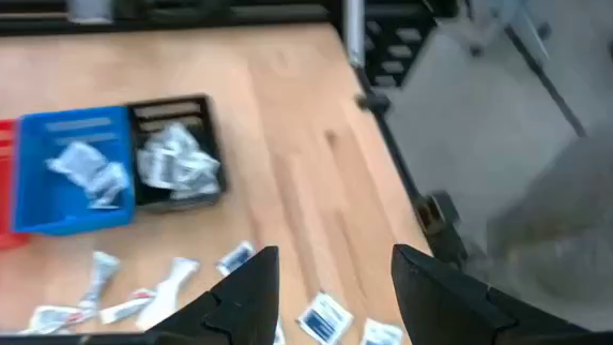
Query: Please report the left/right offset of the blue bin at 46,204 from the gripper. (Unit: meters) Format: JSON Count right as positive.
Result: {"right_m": -0.312}
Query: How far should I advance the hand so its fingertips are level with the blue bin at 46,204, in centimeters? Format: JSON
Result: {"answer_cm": 28.1}
